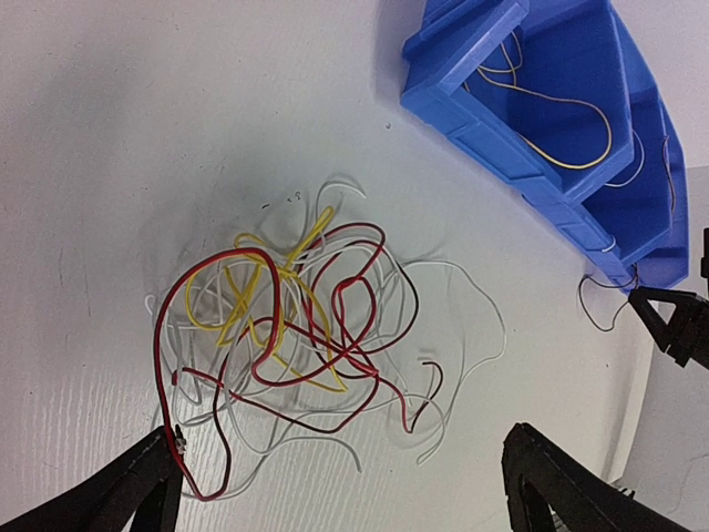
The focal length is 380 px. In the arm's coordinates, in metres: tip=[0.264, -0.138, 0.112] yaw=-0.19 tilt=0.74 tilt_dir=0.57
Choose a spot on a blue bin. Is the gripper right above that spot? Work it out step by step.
Blue bin: pixel (582, 55)
Going straight down, the gripper lands at: (227, 370)
Gap right in the picture: about 0.269 m
Gap up in the picture: about 0.245 m
Picture right, in the arm's axes = (cos(yaw), sin(yaw)) = (cos(-0.19), sin(-0.19)) = (0.982, -0.189)
Picture up, in the arm's axes = (-sin(yaw), cos(yaw)) = (0.189, 0.982)
Move = gap right * picture right + gap up * picture up = 0.269 * (0.982, -0.189) + 0.245 * (0.189, 0.982) = (0.310, 0.190) m
New position = tip + move = (0.264, -0.138) + (0.310, 0.190) = (0.574, 0.052) m
Length of the move = sqrt(0.310^2 + 0.190^2) = 0.364 m
Lined up (within 0.02 m)? 0.364 >= 0.02, so no
